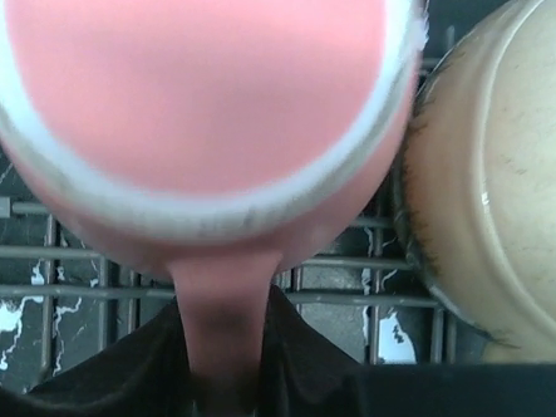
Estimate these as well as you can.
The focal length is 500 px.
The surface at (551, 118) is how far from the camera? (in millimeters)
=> 99 millimeters.
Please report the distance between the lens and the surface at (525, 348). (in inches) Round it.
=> 5 inches.
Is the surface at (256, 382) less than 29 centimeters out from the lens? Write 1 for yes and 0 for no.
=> 1
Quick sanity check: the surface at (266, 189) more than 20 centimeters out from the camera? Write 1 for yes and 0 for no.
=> 0
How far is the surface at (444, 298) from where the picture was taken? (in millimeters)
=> 134 millimeters.
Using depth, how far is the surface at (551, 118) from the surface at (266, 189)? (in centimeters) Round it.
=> 6 centimeters.
